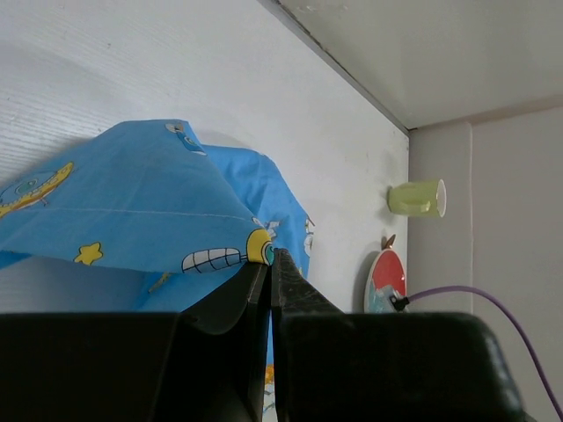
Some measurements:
measured depth of the point at 209,241	5.9 in.
measured depth of the point at 30,41	9.8 in.
measured depth of the point at 519,74	26.9 in.
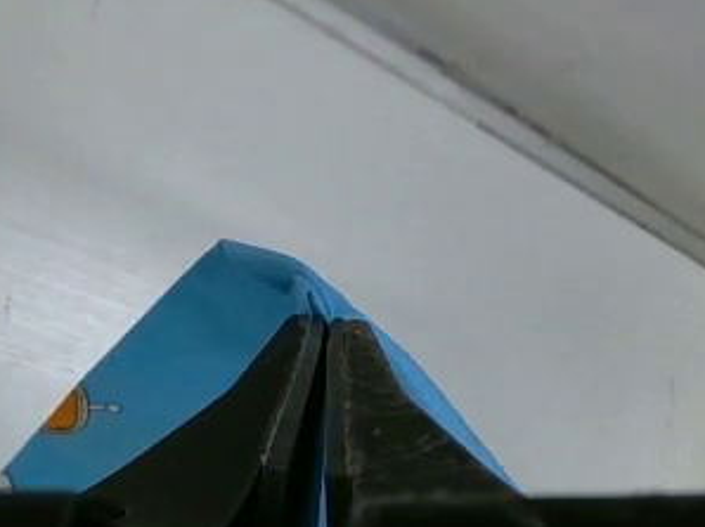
measured depth of the point at 185,194	20.8 in.
measured depth of the point at 5,249	18.2 in.
measured depth of the point at 301,187	22.7 in.
